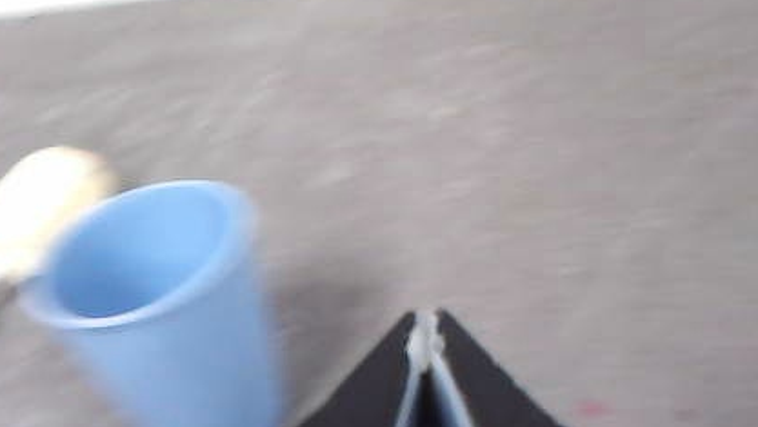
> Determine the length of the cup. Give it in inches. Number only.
4.7
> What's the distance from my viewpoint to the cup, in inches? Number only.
12.1
